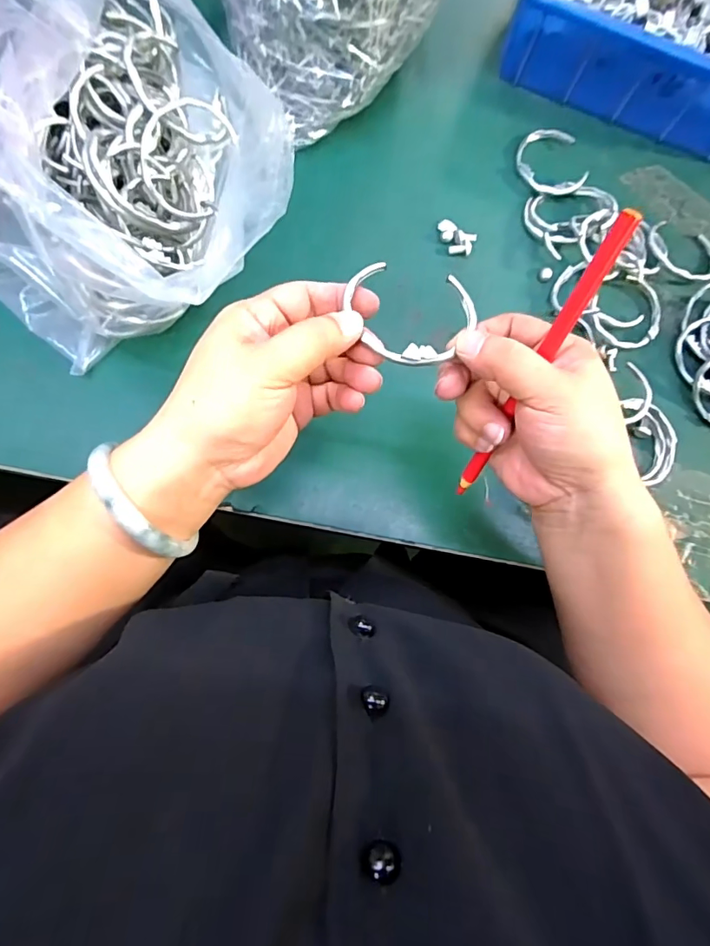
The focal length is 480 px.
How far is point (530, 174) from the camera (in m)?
0.404
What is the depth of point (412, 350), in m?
0.239
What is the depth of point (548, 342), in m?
0.247
